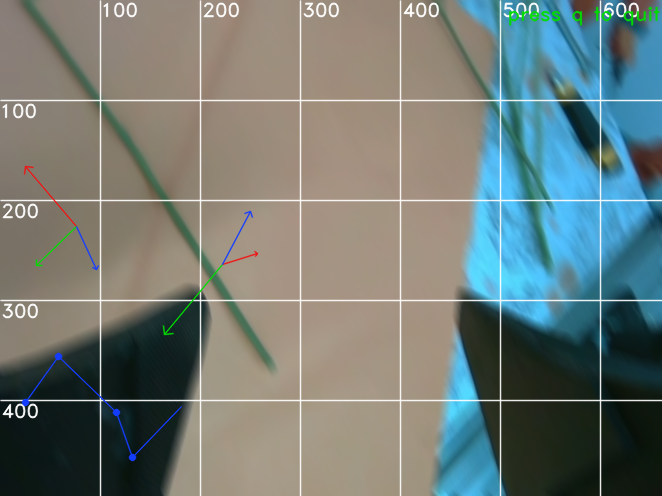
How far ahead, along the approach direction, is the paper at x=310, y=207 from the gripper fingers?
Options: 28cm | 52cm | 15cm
15cm
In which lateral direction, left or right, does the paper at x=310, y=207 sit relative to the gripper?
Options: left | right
left
